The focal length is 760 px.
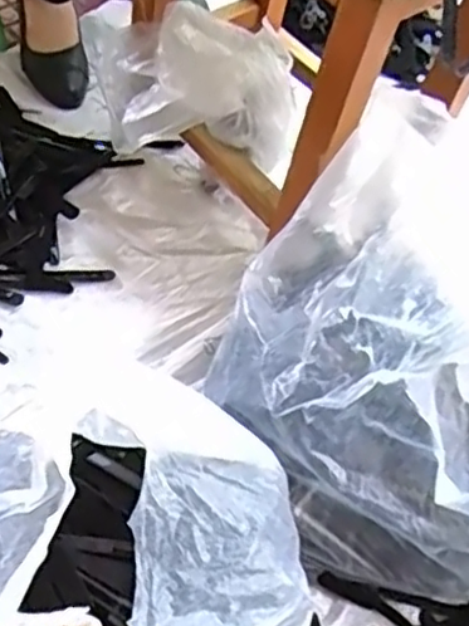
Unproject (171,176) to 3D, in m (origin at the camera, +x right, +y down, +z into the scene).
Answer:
(-0.079, -0.167, 0.934)

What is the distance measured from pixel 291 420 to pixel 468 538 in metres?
0.161

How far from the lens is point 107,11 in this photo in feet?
3.451

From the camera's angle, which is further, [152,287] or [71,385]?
[152,287]

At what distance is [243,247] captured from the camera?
0.891 meters

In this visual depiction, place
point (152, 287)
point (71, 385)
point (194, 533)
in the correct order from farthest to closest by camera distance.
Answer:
point (152, 287) → point (71, 385) → point (194, 533)

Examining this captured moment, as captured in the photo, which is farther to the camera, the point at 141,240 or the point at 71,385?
the point at 141,240

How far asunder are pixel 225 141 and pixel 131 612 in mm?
522

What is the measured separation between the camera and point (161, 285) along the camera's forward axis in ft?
2.785

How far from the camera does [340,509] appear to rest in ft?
2.165

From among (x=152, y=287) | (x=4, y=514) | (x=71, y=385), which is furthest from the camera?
(x=152, y=287)

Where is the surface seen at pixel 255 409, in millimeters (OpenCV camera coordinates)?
(16, 79, 638)

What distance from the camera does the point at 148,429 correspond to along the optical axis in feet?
2.537

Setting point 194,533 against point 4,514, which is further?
point 194,533

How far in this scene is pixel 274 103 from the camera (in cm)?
80.0

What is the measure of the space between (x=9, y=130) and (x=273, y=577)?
60.1cm

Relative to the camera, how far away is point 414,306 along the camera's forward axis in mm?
643

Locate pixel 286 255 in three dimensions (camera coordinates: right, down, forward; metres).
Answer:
(0.046, -0.054, 0.728)

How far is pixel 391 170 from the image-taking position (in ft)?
2.385

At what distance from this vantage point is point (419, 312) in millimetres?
638

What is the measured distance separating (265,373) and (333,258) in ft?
0.463

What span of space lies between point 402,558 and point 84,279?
0.432 metres

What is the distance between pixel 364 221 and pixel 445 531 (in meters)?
0.280
